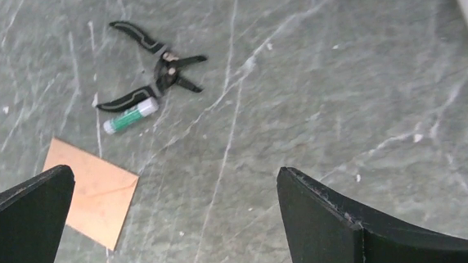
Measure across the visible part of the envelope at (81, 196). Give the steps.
Actual size ≈ 11.4 cm
Edges: (68, 225), (99, 158)
Size in the image = √((99 − 68)² + (225 − 158)²) = 74 px
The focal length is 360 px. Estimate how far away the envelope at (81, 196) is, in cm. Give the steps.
Distance = focal length × actual size / size in the image = 360 × 11.4 / 74 = 55.5 cm
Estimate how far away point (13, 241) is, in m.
0.100
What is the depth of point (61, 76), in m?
0.556
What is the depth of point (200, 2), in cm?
48.3
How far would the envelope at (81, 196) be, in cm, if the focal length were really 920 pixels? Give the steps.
Distance = focal length × actual size / size in the image = 920 × 11.4 / 74 = 141.7 cm
